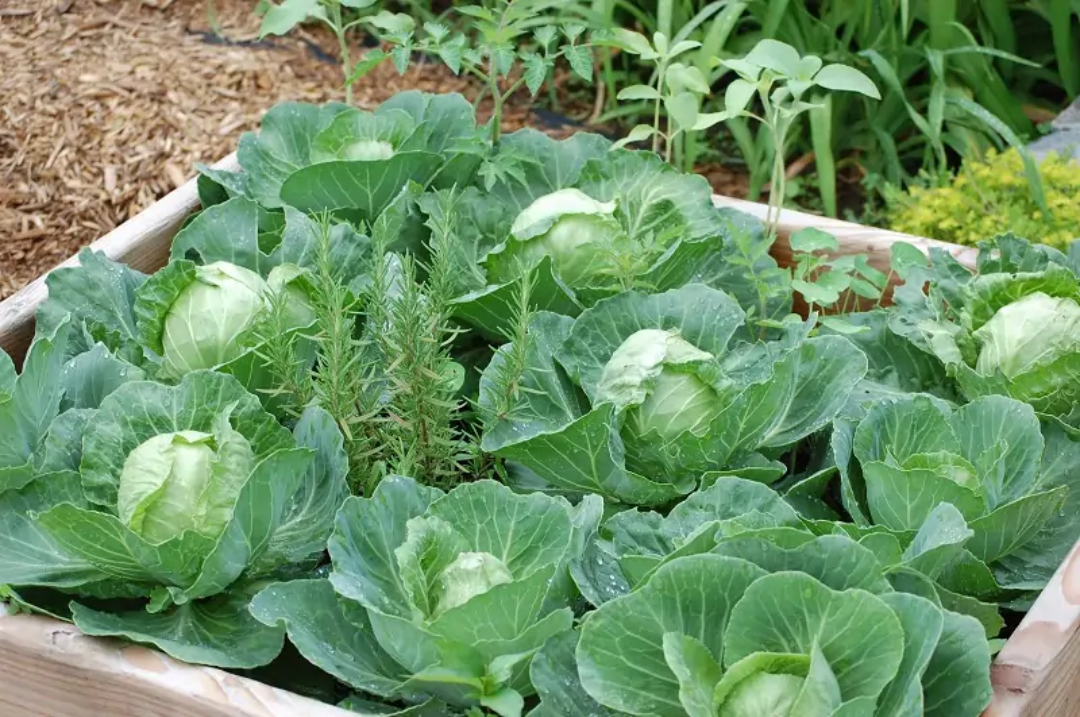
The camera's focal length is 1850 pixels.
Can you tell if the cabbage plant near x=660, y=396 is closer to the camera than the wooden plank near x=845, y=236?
yes
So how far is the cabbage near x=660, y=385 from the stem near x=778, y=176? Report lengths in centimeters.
I'd say 67.0cm.
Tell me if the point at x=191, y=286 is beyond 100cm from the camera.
yes
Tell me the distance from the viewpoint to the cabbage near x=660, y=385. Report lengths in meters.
The camera is 2.205m from the cabbage near x=660, y=385.
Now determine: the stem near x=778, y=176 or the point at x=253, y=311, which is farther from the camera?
That would be the stem near x=778, y=176.
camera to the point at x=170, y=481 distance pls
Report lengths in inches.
About 81.6in.
